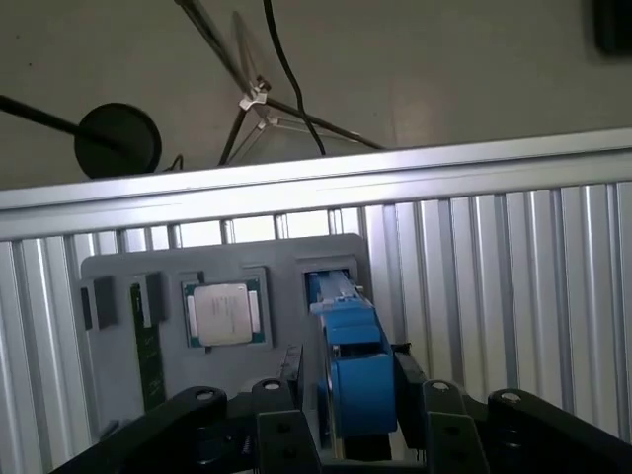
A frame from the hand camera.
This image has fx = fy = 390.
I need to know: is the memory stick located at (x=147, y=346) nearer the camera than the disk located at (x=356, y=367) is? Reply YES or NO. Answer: NO
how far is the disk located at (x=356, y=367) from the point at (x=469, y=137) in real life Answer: 107.1 cm
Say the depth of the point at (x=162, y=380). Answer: 28.1 cm
